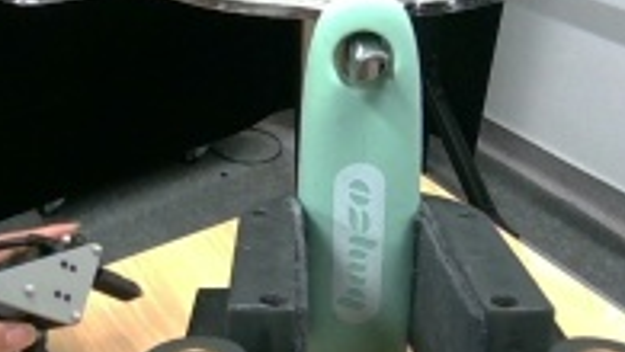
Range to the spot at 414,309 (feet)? 0.4 feet
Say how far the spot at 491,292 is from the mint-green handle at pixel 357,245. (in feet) 0.1 feet
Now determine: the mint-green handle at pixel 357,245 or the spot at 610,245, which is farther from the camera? the spot at 610,245
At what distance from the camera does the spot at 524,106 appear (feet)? 6.1 feet
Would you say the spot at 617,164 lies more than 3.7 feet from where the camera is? yes
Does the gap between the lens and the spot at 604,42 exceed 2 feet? yes
